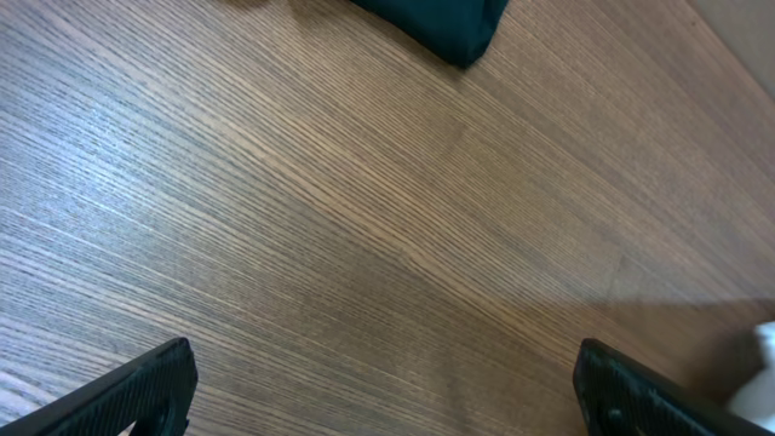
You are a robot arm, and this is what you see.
approach-axis distance from fingertips to the black garment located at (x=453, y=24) = 18.0 centimetres
claw alignment to the black garment = 3.8 centimetres to the right; 7.4 centimetres up
